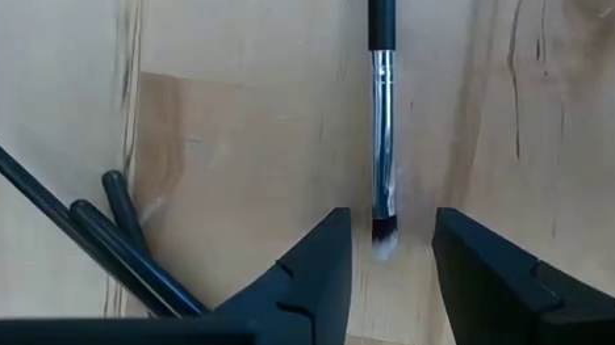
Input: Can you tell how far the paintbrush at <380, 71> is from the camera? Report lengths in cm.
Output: Its depth is about 10.0cm.
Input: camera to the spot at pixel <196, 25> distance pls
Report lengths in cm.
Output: Approximately 10.7cm.
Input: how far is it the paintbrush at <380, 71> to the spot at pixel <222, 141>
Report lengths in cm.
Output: My estimate is 4.4cm.
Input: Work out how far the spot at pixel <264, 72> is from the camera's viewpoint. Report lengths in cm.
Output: The camera is 10.6cm from the spot at pixel <264, 72>.
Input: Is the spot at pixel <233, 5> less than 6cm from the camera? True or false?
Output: false
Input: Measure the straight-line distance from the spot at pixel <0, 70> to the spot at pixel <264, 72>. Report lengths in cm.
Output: It's about 7.1cm.
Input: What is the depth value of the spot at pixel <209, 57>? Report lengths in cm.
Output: Its depth is about 10.8cm.
